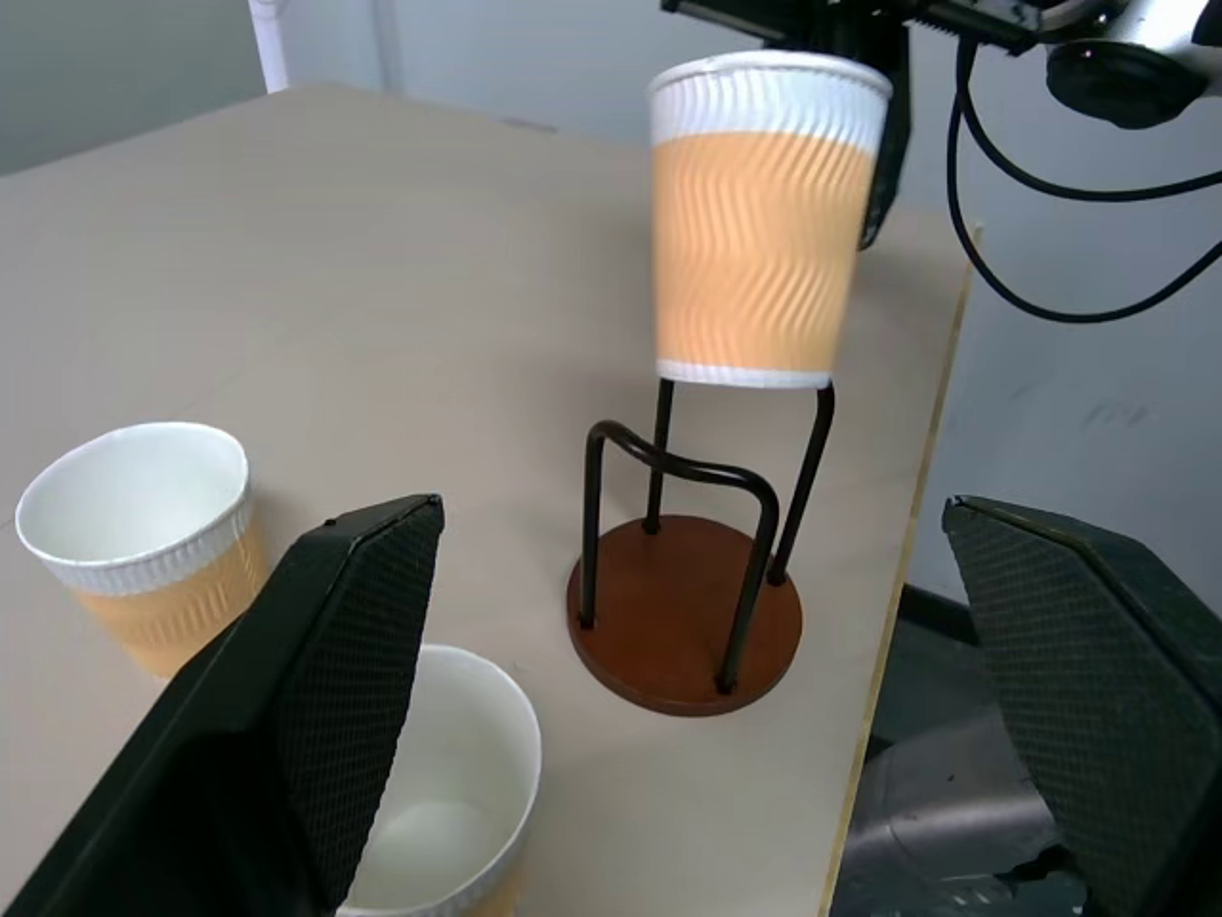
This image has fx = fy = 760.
Q: In a photo editor, should I drag the tan ribbed paper cup at (766, 134) left or right to bring it horizontally closer to the white cup at (447, 835)?
A: Left
Q: After a quarter turn clockwise, is the white cup at (447, 835) above or below the tan ribbed paper cup at (766, 134)?
A: Above
